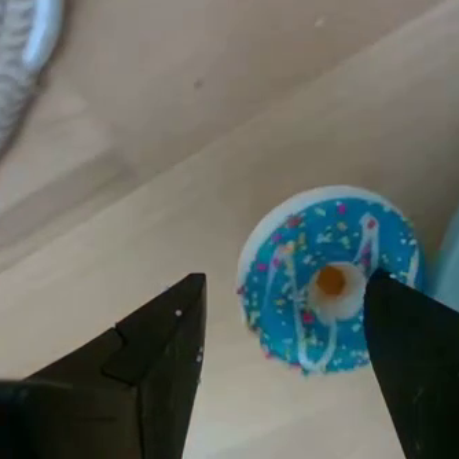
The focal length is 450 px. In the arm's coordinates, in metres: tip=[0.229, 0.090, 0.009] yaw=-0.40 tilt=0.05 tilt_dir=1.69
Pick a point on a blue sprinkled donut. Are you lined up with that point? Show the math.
Blue sprinkled donut: pixel (333, 281)
Spot straight below the gripper: (271, 293)
Gap right in the image: about 0.013 m
Gap up in the image: about 0.005 m
Image right, in the arm's axes = (cos(yaw), sin(yaw)) = (cos(-0.40), sin(-0.40)) = (0.921, -0.389)
Image up, in the arm's axes = (-sin(yaw), cos(yaw)) = (0.389, 0.921)
Move = gap right * image right + gap up * image up = 0.013 * (0.921, -0.389) + 0.005 * (0.389, 0.921) = (0.014, 0.000) m
Goal = tip + move = (0.229, 0.090) + (0.014, 0.000) = (0.243, 0.090) m
Distance to move = sqrt(0.014^2 + 0.000^2) = 0.014 m
Lined up (within 0.02 m)? 0.014 < 0.02, so yes
